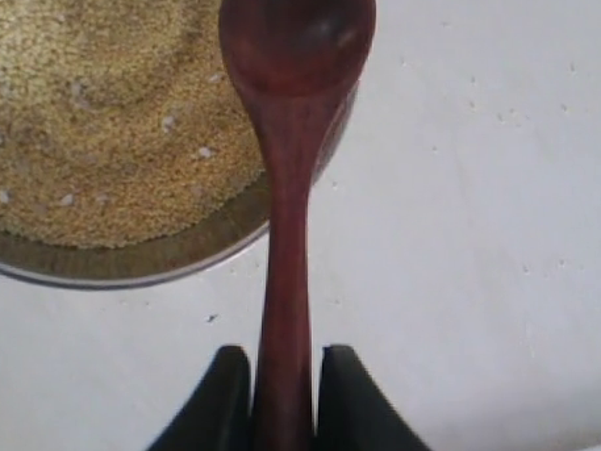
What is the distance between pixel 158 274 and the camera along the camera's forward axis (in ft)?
0.576

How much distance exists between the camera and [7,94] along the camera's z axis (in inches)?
6.88

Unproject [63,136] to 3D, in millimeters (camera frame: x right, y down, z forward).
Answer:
(-67, -25, 183)

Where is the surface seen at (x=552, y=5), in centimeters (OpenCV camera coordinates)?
(10.5, -9.2, 27.5)

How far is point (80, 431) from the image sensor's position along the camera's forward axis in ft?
0.793

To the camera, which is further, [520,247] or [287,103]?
[520,247]

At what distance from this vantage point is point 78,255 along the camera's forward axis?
0.181 metres

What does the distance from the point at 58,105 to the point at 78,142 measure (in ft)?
0.037

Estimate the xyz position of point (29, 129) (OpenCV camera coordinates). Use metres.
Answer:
(-0.076, -0.027, 0.180)

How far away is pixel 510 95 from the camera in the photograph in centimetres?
27.5

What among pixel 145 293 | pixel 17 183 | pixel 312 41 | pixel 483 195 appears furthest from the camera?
pixel 483 195

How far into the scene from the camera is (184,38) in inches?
7.51

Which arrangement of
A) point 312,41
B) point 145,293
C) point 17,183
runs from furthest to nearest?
point 145,293
point 17,183
point 312,41

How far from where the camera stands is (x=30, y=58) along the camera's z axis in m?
0.174

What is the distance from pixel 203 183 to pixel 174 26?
4.7 centimetres

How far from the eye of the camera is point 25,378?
9.15 inches

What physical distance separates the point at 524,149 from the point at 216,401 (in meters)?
0.224

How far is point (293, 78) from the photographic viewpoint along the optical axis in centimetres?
12.7

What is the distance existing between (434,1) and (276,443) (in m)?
0.209

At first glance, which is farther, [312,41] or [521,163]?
[521,163]

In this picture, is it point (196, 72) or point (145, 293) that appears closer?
point (196, 72)

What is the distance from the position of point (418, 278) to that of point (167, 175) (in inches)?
4.93

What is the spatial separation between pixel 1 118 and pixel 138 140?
0.037 m
